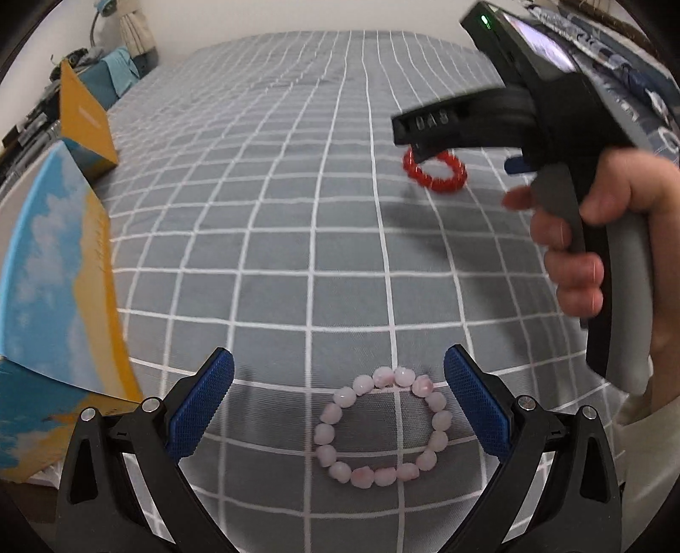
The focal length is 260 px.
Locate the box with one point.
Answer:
(59, 272)

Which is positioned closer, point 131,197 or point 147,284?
point 147,284

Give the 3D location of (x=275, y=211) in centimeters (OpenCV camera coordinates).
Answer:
(-5.0, -5.5, 20.1)

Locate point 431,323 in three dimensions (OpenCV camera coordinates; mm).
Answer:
(58, 27, 153)

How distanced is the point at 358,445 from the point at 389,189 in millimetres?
197

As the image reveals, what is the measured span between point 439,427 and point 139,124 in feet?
2.364

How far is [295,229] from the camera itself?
0.623 ft

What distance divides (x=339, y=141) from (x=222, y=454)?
30.6cm

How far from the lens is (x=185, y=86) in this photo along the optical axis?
0.496 m

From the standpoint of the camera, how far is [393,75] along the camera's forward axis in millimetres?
470

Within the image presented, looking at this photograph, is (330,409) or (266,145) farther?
(266,145)

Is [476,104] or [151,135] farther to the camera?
[151,135]

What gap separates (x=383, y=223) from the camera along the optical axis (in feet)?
0.634

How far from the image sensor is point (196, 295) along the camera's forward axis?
16.2 centimetres

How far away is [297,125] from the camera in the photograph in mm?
296

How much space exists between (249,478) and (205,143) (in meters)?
0.360

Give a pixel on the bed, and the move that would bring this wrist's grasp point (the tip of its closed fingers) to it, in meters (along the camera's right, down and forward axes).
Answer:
[297, 213], offset (-0.032, -0.087, 0.069)

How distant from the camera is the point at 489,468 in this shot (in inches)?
4.04

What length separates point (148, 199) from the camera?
21.8cm

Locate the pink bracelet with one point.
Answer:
[382,426]
